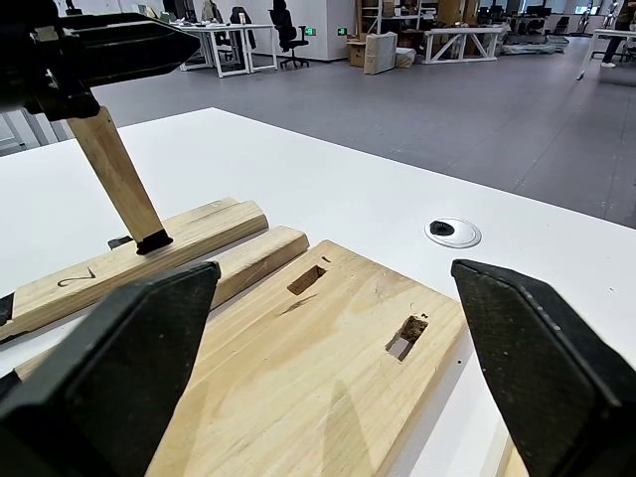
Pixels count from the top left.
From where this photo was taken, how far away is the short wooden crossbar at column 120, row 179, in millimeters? 235 mm
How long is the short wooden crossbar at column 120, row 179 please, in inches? 4.4 in
